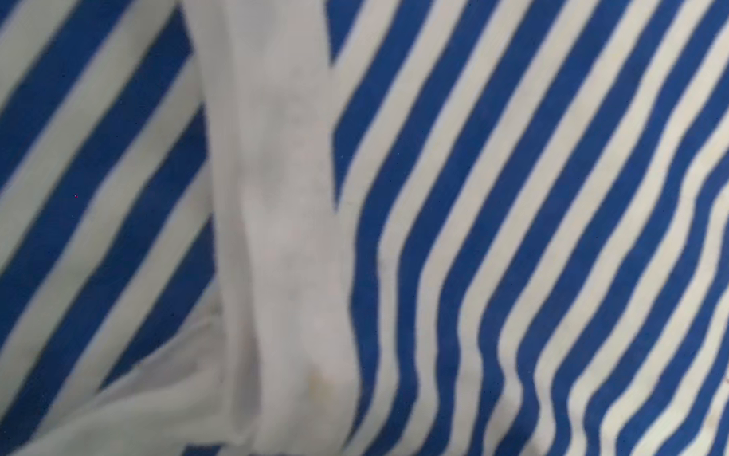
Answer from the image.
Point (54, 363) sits 89 mm from the camera.
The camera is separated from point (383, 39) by 83 mm.
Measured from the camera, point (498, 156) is 88 mm away.
